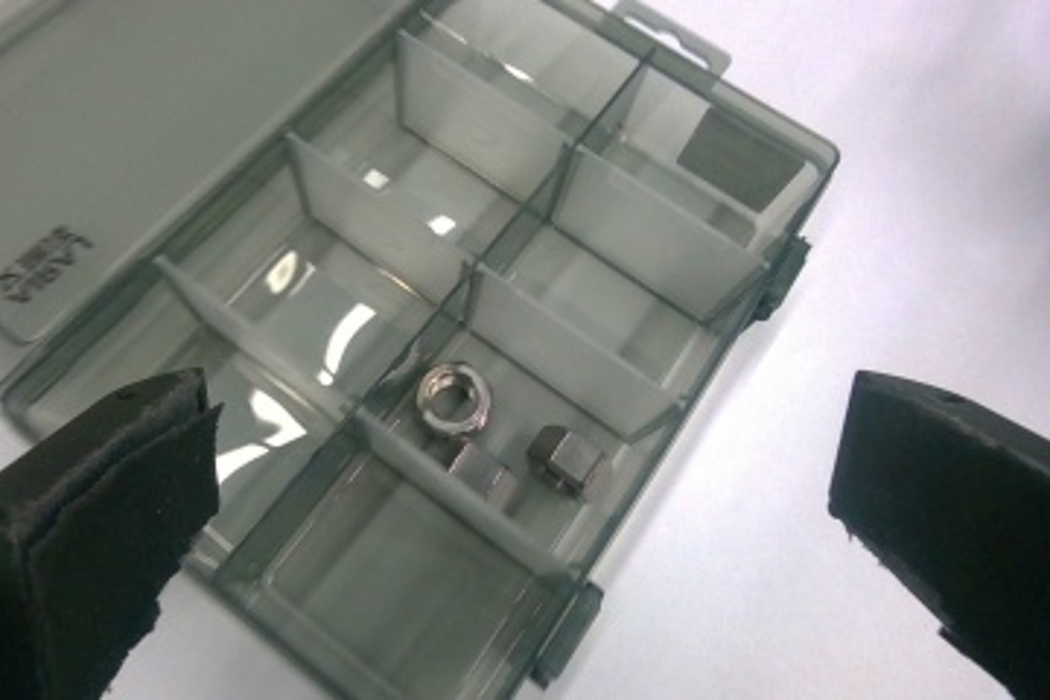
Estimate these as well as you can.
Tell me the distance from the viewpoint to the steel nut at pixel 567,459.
about 18.0 cm

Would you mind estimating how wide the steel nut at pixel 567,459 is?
about 1.6 cm

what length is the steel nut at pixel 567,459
about 2.4 cm

